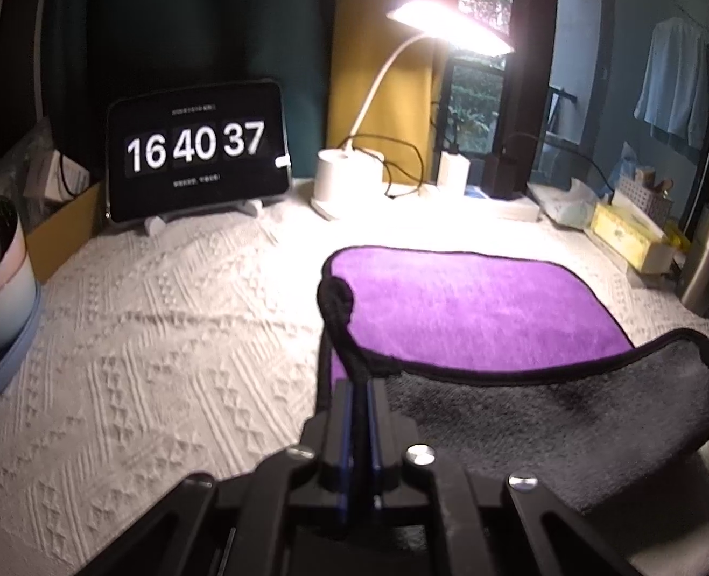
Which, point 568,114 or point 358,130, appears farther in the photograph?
point 568,114

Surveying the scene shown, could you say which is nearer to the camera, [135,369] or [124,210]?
[135,369]

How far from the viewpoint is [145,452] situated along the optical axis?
144mm

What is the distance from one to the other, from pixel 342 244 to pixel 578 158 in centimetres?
232.0

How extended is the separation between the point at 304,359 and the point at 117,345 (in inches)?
5.93

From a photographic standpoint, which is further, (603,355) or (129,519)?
(603,355)

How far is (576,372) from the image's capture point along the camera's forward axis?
13.1cm

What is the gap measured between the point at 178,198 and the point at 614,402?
1.508 feet

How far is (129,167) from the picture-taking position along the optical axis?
33.0cm

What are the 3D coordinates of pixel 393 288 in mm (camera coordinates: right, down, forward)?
(34, 0, 286)

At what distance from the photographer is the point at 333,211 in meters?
0.401

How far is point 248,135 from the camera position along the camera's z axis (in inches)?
15.41

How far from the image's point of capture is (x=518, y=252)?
1.226 ft

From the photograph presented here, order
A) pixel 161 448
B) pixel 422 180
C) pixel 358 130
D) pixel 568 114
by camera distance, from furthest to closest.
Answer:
pixel 568 114 → pixel 422 180 → pixel 358 130 → pixel 161 448

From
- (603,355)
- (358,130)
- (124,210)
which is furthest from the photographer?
(358,130)

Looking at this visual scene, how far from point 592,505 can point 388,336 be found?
0.176 m

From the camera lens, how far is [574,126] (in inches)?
68.68

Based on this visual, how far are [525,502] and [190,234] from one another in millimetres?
390

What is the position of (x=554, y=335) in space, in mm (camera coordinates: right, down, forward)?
(174, 39, 247)

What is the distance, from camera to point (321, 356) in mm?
219

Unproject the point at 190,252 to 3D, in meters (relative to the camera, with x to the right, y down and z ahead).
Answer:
(-0.172, -0.039, 0.315)

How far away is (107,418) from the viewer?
15.5 cm

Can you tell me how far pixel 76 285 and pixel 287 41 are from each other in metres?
0.402
